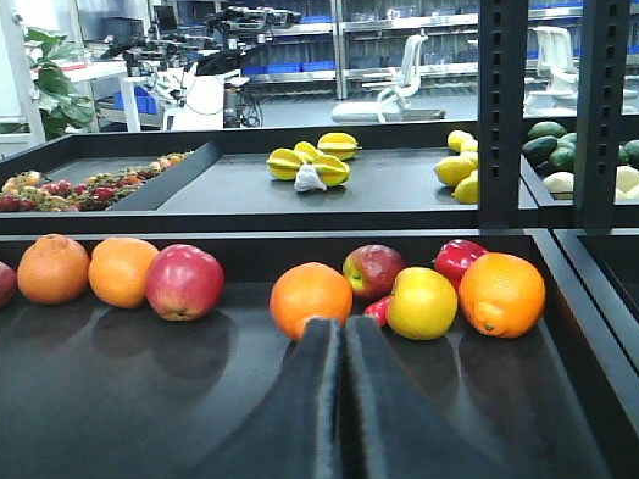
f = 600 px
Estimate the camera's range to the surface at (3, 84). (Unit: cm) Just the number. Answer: 157.5
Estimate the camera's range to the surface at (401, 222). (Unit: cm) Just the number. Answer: 91.8
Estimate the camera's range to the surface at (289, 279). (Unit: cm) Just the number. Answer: 68.6
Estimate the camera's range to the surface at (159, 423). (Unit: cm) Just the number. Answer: 58.7
